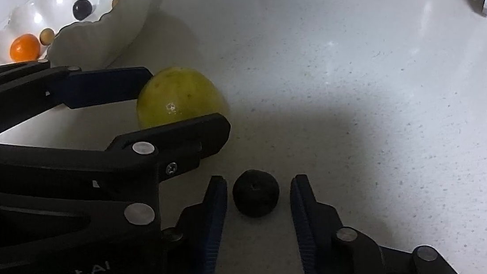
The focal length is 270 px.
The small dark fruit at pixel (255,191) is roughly 2.1 cm across.
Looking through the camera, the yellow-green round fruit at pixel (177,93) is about 12.7 cm away.
